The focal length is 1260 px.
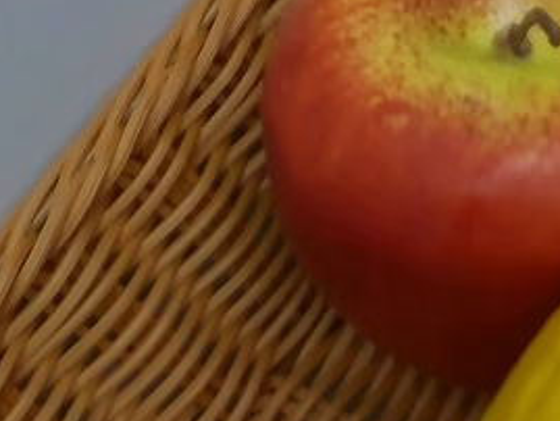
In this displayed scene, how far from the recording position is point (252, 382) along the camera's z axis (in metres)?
0.23

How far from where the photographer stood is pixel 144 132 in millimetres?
215

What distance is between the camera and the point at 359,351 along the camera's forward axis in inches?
9.14

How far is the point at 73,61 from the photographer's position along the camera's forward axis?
0.735 feet

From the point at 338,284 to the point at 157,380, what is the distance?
0.153 feet

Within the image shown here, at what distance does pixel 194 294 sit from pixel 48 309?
0.090 feet

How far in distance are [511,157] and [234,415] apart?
84mm

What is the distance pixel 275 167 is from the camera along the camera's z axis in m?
0.19

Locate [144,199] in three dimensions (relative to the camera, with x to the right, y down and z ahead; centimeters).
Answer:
(-2.3, -0.2, 21.7)

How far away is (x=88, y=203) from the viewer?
21.0 centimetres

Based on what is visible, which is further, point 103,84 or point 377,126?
point 103,84

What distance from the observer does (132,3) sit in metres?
0.23

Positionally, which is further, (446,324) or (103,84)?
(103,84)

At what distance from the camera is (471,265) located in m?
0.17

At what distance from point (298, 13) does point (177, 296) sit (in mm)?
60

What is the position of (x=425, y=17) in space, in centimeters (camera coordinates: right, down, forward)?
(2.1, -2.7, 18.0)

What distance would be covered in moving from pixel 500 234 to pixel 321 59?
36 millimetres

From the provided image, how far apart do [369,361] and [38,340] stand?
0.06 metres

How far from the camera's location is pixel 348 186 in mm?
178

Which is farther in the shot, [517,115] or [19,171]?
[19,171]

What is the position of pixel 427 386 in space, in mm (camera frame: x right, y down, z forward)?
(26, 31, 227)
